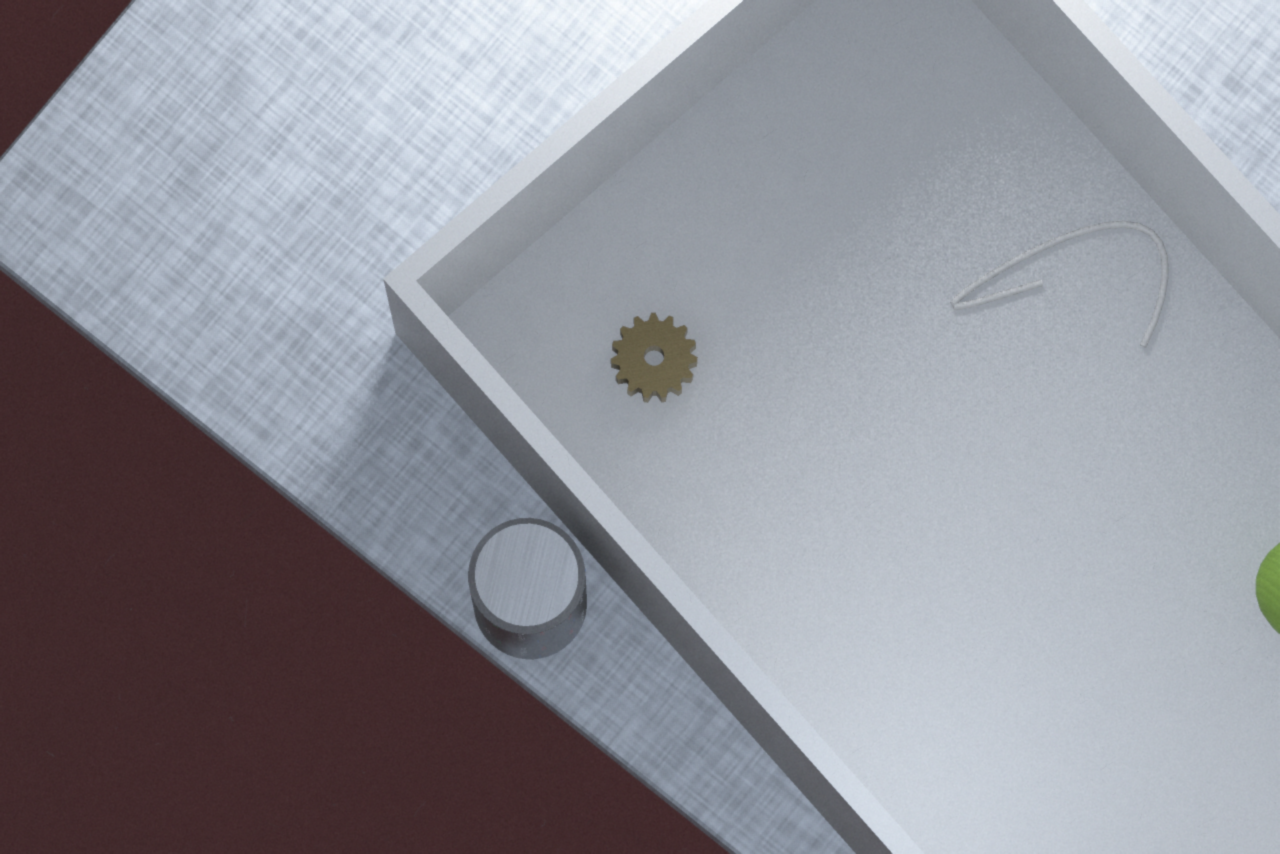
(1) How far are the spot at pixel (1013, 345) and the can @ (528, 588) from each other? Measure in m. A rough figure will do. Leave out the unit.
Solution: 0.3
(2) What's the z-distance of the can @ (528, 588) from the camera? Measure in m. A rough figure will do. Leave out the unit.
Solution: 3.2
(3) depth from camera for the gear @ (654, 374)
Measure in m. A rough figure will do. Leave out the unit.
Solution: 3.4
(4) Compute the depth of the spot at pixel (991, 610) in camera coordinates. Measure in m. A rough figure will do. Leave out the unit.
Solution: 3.4
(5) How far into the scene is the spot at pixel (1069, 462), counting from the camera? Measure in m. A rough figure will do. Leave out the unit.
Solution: 3.4
